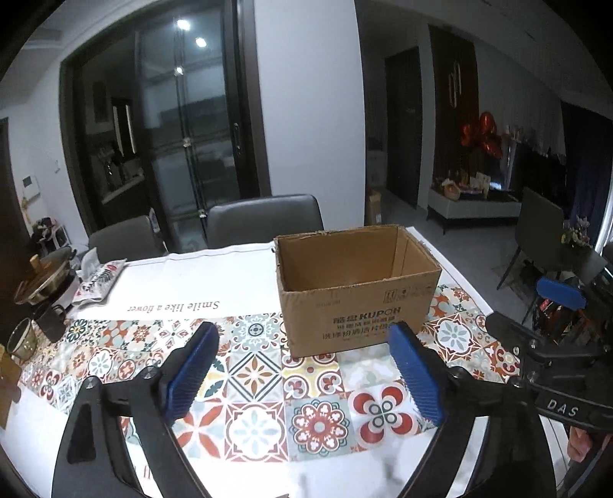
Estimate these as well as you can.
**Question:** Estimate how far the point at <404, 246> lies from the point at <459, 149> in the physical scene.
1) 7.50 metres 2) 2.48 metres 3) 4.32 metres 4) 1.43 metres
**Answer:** 2)

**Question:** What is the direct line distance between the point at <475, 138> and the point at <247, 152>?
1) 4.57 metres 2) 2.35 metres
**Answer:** 2)

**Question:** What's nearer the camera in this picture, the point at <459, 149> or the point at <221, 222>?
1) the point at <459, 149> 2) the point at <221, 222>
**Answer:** 2)

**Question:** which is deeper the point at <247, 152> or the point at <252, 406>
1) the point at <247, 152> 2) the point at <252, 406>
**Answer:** 1)

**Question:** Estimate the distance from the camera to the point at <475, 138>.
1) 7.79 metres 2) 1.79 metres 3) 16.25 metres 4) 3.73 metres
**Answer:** 2)

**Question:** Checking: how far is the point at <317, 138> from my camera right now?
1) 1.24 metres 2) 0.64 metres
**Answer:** 1)

